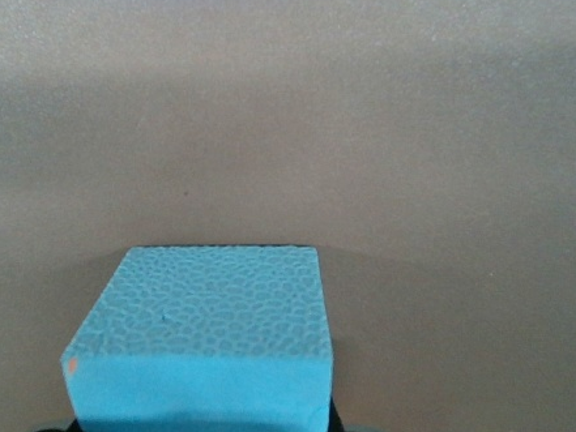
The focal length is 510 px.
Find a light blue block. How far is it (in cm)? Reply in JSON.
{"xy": [197, 364], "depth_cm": 10.8}
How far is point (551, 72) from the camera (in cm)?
13.8
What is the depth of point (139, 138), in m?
0.148
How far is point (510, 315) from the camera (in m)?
0.162
